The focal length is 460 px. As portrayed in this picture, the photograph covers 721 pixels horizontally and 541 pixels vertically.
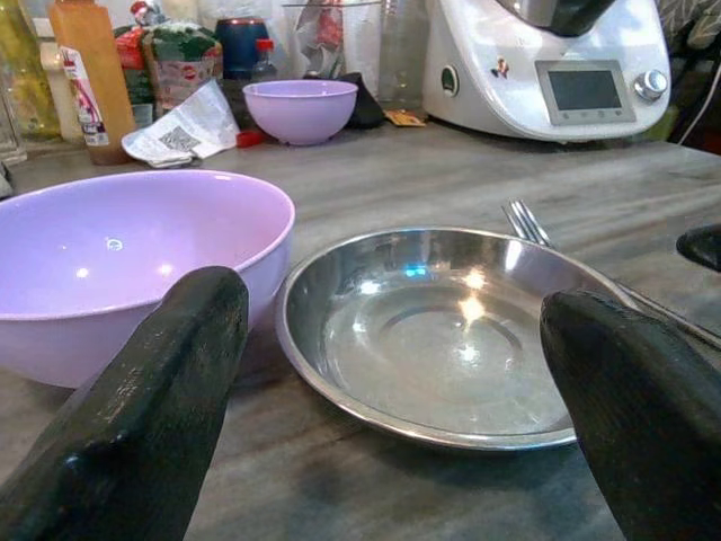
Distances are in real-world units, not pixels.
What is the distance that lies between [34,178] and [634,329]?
52.6 cm

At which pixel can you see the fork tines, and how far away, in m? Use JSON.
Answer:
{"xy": [524, 219], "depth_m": 0.354}

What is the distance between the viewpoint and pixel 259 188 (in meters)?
0.239

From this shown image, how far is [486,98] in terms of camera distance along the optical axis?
51.9 cm

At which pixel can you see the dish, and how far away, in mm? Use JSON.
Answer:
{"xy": [451, 333], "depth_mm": 231}

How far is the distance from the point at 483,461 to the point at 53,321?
15.1 cm

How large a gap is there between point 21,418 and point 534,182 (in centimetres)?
42.9

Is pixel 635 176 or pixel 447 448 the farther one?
pixel 635 176

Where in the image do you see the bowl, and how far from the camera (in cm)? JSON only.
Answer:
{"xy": [124, 264], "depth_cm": 23.8}

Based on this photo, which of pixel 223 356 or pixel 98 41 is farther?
pixel 98 41

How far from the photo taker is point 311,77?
0.637 meters

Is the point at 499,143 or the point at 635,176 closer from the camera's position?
the point at 635,176

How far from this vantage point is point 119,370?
63mm

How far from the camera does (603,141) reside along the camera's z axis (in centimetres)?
59.3

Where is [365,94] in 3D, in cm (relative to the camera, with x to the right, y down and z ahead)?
(0.4, -24.4, 63.4)

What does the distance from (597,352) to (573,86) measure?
0.557 meters

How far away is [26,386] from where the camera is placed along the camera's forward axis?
19.9 centimetres

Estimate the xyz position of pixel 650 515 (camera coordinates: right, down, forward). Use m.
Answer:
(0.042, 0.036, 0.067)

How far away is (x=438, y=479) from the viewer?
0.161m

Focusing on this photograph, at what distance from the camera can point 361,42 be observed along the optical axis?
63.2cm
